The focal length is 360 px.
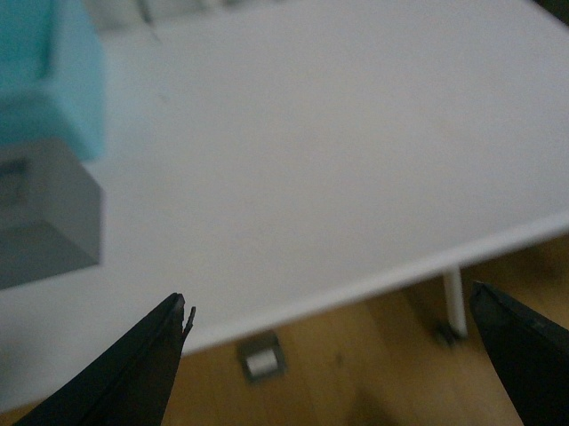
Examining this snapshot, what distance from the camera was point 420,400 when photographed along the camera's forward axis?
82.2 centimetres

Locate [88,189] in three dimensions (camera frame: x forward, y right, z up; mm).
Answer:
(354, -198, 28)

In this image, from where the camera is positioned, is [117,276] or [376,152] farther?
[376,152]

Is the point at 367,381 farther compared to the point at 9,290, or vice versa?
the point at 367,381

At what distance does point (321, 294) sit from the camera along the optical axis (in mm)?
310

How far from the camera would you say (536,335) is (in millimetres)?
77

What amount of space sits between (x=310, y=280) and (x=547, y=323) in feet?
0.794

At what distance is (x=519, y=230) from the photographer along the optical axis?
334mm

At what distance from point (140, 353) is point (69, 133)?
0.344 meters

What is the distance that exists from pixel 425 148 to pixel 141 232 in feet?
1.049

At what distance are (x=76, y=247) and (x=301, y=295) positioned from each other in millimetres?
201

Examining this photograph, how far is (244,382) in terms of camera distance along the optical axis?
2.865 feet

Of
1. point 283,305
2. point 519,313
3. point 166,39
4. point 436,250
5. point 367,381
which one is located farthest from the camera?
point 367,381

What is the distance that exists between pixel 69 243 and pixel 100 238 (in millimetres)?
58

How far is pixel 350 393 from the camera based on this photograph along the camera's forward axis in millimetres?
842

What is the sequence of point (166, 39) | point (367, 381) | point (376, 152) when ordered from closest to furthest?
point (376, 152)
point (166, 39)
point (367, 381)

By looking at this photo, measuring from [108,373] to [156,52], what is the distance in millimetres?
562

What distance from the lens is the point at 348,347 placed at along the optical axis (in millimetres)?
900

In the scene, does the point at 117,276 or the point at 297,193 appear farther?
the point at 297,193

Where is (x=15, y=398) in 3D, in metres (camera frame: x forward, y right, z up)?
(0.274, -0.210, -0.142)

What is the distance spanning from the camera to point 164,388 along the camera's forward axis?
0.085 m

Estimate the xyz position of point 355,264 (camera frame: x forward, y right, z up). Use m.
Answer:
(0.324, 0.064, -0.044)

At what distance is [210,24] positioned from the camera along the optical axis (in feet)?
1.833
